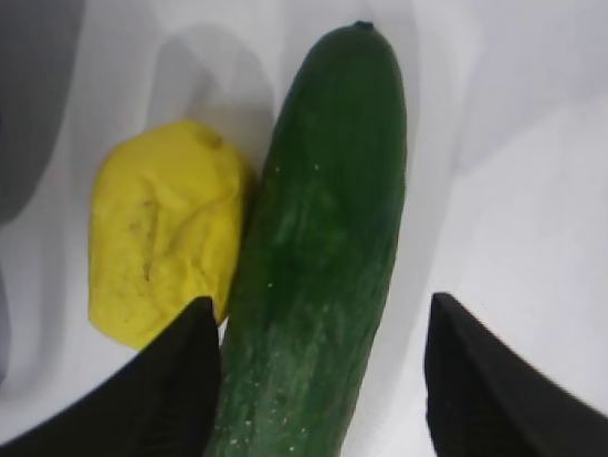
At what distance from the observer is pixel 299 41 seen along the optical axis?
179mm

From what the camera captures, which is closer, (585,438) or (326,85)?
(585,438)

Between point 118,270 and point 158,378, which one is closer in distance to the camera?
point 158,378

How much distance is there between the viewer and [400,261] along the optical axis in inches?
7.47

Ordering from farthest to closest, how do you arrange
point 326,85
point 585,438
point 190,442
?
point 326,85
point 190,442
point 585,438

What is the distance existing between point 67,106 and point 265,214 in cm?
10.4

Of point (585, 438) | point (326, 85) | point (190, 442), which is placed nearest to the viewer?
point (585, 438)

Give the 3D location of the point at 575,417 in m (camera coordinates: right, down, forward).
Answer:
(0.037, 0.025, 0.073)

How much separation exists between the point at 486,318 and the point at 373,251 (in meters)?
0.06

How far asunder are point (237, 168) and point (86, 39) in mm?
82

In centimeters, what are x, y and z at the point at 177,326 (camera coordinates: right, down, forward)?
(-2.3, 1.8, 10.2)

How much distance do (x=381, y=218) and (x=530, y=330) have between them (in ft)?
0.24

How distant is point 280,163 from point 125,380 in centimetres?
8.6

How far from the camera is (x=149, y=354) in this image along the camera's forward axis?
0.304ft

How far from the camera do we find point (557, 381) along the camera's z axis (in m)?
0.19

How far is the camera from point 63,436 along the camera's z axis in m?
0.07

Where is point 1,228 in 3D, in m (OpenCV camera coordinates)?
(-0.128, 0.000, 0.238)

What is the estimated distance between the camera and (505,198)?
0.17 metres

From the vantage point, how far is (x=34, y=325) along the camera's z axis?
24.8cm

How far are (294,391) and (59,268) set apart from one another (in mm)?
128

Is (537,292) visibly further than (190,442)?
Yes

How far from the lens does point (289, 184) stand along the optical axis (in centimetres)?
15.3

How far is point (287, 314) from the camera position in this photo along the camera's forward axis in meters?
0.16
